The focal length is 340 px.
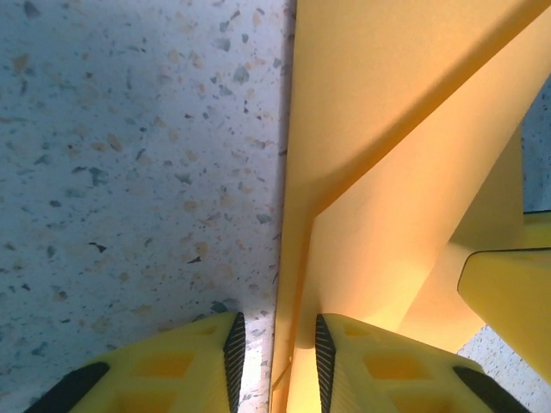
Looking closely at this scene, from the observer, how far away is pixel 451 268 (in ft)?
0.42

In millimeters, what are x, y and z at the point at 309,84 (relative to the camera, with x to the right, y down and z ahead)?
(8, -29, 80)

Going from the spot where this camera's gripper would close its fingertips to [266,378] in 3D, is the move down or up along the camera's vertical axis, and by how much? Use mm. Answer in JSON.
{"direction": "down", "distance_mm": 20}

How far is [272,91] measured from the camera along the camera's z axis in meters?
0.08

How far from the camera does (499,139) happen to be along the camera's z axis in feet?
0.38

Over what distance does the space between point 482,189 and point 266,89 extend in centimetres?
9.3

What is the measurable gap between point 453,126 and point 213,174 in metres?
0.08

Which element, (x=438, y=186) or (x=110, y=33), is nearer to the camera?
(x=110, y=33)

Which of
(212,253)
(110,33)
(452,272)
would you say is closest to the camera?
(110,33)

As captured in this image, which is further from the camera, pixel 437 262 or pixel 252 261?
pixel 437 262

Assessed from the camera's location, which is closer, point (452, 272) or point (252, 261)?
point (252, 261)

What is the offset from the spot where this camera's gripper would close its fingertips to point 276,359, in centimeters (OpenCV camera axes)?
(-0.1, 1.4, 1.2)

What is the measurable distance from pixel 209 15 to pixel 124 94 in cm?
2.3

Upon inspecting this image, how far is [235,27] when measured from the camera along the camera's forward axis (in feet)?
0.23

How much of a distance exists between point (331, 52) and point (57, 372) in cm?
9.7

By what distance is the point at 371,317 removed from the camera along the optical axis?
11.6cm

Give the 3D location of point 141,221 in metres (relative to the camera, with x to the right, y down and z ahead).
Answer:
(-0.029, 0.003, 0.073)

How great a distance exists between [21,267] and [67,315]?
0.047ft

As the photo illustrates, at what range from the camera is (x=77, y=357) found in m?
0.07

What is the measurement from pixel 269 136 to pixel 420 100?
0.05 metres

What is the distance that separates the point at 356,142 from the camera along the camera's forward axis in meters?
0.09

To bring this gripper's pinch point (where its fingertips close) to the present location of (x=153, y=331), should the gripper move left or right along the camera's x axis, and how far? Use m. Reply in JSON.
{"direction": "left", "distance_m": 0.031}

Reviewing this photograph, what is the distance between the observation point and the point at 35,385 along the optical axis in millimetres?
73

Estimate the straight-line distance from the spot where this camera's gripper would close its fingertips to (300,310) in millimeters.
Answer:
10

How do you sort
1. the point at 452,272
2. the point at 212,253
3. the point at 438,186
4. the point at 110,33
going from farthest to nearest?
the point at 452,272 → the point at 438,186 → the point at 212,253 → the point at 110,33

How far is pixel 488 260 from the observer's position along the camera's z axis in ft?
0.32

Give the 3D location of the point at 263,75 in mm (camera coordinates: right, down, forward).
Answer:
(-3, -30, 76)
